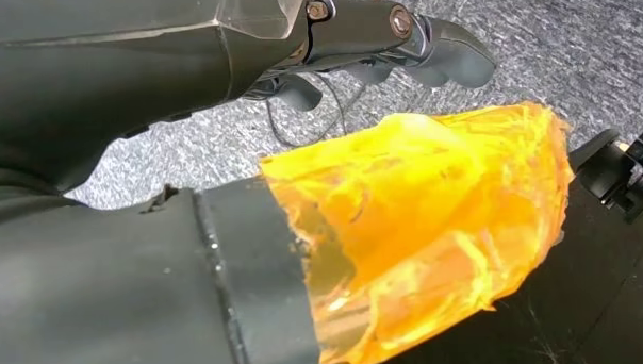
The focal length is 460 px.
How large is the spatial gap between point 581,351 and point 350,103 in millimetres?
741

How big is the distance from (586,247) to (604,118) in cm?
55.6

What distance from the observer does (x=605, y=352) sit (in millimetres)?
112

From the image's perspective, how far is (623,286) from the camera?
0.430ft

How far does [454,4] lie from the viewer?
723mm

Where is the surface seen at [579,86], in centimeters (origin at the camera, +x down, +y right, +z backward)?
(-13.4, 36.2, -61.2)

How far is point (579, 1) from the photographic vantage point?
0.610 meters

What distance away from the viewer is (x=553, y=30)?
0.633m

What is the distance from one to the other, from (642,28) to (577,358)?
2.062 ft

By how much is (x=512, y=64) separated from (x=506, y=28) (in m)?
0.057

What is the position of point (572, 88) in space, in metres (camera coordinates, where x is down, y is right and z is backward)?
(-0.132, 0.354, -0.617)

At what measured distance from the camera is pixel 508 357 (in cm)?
10.6

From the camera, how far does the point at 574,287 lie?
0.126 meters

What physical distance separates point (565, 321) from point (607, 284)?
0.084 ft

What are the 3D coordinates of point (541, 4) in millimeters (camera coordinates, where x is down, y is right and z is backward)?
(-258, 320, -642)

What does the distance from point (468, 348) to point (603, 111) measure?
616 mm

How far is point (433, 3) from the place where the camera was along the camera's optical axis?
744mm

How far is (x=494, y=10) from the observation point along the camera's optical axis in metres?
0.685
